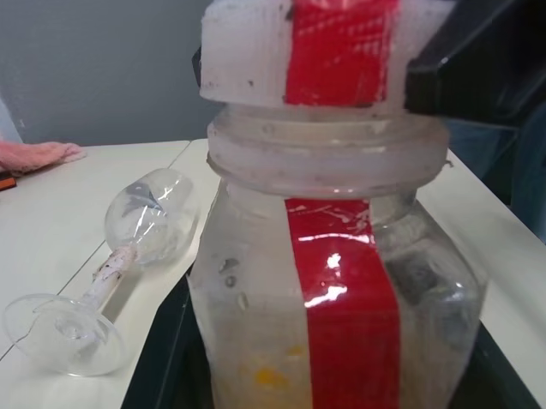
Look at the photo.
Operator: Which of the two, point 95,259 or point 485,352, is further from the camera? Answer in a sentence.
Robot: Of point 95,259 and point 485,352, the camera is farther from point 95,259.
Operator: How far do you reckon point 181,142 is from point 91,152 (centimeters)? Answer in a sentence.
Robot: In the real scene, point 181,142 and point 91,152 are separated by 17.3 cm, point to point.
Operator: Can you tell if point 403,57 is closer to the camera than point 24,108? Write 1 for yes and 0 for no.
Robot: 1
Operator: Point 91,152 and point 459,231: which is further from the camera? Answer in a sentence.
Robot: Of point 91,152 and point 459,231, the more remote from the camera is point 91,152.
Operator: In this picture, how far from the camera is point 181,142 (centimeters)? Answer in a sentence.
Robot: From the look of it, point 181,142 is 61.8 cm from the camera.
